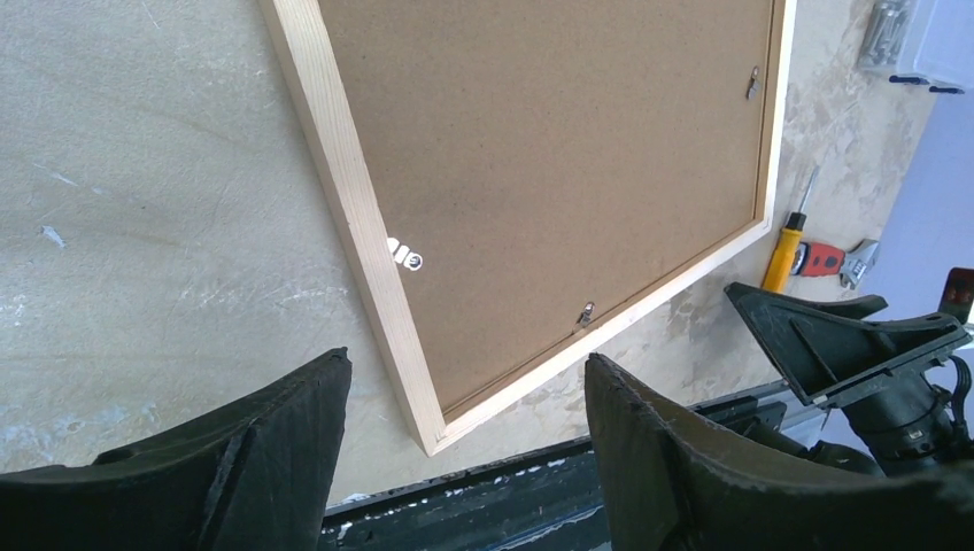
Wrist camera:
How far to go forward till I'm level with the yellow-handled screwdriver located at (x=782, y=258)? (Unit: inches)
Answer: That'd be 9.5 in.
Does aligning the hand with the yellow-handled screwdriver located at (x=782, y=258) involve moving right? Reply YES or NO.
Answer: YES.
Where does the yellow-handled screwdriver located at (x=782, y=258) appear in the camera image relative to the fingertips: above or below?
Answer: In the camera image, the yellow-handled screwdriver located at (x=782, y=258) is above the fingertips.
